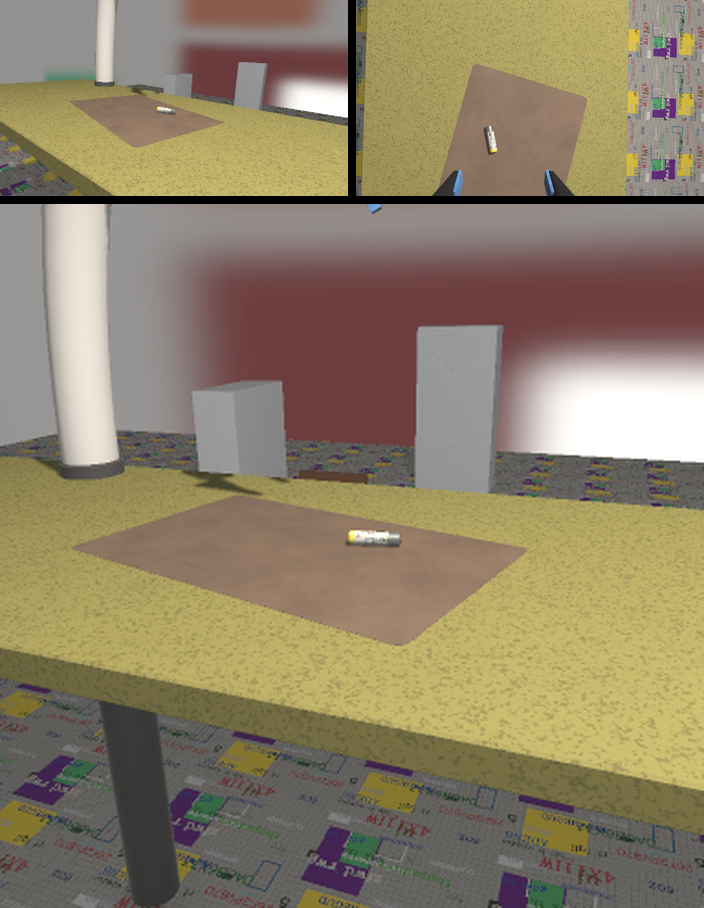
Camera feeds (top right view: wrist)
Determine the left-right offset of the battery from the fingertips. A rough figure will do.
23 millimetres left to line up with the battery.
Given the gripper's current pointing direction, how far ahead of the fingertips is the battery? A rough figure will do.
Approx. 265 millimetres.
